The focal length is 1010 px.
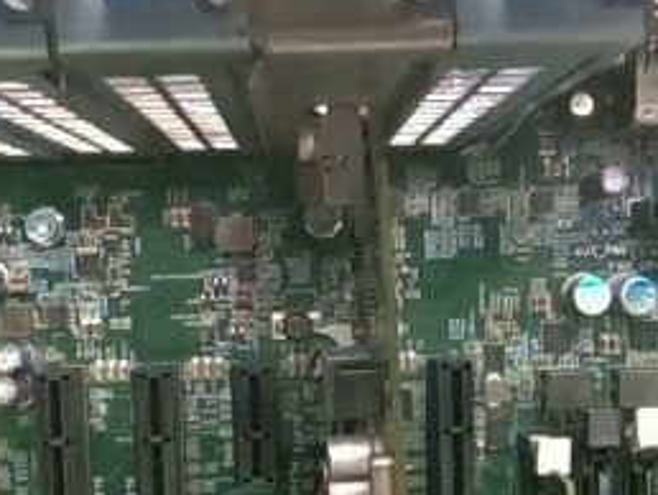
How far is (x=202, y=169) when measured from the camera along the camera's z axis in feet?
0.698

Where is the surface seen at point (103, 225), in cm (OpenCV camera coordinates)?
(-4.7, -0.4, 21.2)

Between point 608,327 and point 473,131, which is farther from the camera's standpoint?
point 608,327

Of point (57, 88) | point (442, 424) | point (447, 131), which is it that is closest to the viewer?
point (57, 88)

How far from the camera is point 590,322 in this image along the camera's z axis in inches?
8.43

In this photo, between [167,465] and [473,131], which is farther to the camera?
[167,465]

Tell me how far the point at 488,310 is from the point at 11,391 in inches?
3.94

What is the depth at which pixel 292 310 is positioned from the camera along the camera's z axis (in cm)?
21.3

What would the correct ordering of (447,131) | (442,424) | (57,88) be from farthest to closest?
(442,424) > (447,131) > (57,88)

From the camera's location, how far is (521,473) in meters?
0.211

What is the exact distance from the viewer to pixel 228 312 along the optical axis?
0.212 metres

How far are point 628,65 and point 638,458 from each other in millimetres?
79

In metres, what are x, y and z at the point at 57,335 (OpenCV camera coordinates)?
(-0.057, 0.019, 0.212)

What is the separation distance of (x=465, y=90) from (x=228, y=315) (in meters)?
0.094

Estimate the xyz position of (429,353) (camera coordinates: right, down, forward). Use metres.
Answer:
(0.021, 0.023, 0.213)

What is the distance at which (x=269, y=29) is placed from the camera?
0.348ft

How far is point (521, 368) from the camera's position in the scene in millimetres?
214

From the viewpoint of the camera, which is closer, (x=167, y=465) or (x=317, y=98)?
(x=317, y=98)

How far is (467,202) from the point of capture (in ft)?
0.701

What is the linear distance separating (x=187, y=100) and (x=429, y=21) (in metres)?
0.043

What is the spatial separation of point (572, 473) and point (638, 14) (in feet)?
0.412

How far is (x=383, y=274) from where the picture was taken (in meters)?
0.185
